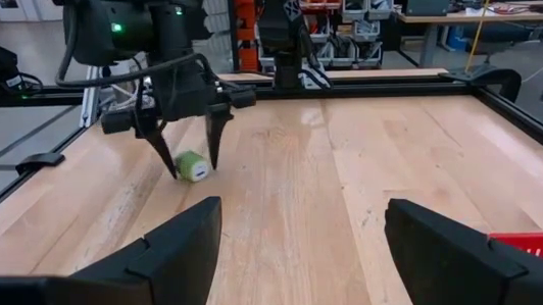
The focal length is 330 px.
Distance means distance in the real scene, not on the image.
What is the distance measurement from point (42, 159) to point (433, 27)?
2.407 metres

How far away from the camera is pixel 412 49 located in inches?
151.90

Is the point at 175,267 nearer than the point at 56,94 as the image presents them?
Yes

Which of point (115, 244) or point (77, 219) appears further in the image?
point (77, 219)

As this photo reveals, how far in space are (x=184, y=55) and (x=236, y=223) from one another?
0.612 ft

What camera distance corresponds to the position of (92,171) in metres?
0.451

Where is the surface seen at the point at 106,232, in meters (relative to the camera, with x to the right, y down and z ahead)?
(-0.175, 0.085, 0.347)

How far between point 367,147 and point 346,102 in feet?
0.585

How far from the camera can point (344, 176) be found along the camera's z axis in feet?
1.378

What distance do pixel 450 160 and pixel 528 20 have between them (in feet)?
6.992

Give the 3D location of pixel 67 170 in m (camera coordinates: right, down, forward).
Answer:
(-0.285, 0.026, 0.456)

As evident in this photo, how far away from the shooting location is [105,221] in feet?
1.188

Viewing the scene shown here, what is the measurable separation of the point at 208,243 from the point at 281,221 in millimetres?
268

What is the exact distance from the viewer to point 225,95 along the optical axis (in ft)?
1.332

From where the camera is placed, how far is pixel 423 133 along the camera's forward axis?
1.693ft

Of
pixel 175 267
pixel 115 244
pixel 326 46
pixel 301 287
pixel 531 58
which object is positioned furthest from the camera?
pixel 531 58

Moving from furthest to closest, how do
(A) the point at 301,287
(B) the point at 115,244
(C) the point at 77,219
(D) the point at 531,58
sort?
1. (D) the point at 531,58
2. (C) the point at 77,219
3. (B) the point at 115,244
4. (A) the point at 301,287

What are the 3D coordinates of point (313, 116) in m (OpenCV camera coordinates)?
(0.074, -0.063, 0.582)

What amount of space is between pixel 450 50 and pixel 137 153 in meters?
3.974

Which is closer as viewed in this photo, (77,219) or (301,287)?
(301,287)

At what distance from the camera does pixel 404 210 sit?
0.301 feet

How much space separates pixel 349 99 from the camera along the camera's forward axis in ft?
2.121

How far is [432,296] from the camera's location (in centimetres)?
8.0
